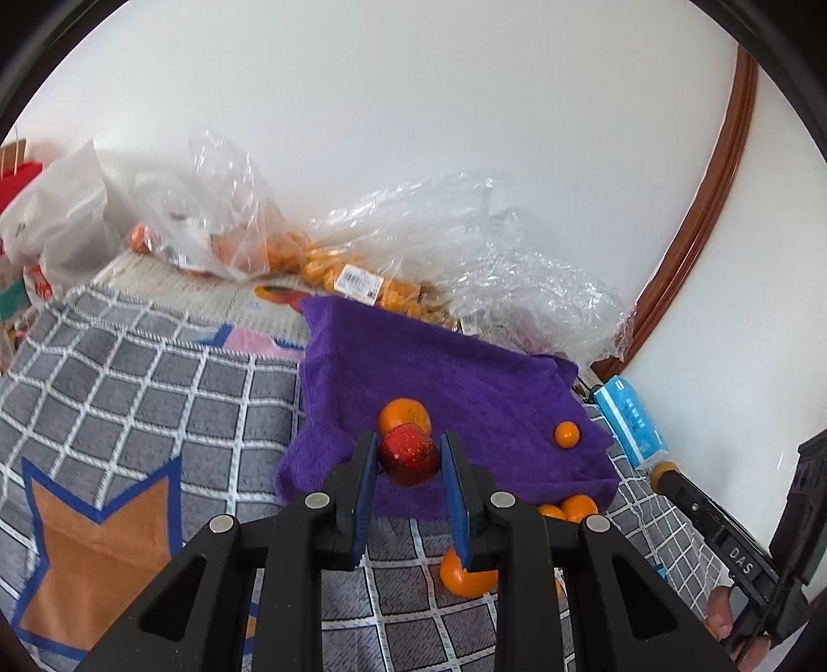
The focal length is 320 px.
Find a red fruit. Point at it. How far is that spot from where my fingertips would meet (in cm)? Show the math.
Where the fingertips would meet: pixel (408, 442), depth: about 13.1 cm
Red fruit: pixel (409, 456), depth: about 11.3 cm
Forward = object depth - fingertip depth = 11.3 - 13.1 = -1.8 cm
Right of the fingertips: about 0.0 cm
Down from the fingertips: about 0.1 cm
Distance = sqrt(forward^2 + right^2 + down^2) = sqrt((-1.8)^2 + 0.0^2 + 0.1^2) = 1.8 cm
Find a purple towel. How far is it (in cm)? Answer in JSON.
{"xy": [504, 400], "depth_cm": 35.9}
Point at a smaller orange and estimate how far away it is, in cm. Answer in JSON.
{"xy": [575, 507], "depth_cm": 23.7}
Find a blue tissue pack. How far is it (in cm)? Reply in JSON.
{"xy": [639, 437], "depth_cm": 38.6}
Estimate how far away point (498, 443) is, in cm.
30.6
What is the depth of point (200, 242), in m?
0.258
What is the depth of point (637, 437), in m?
0.390
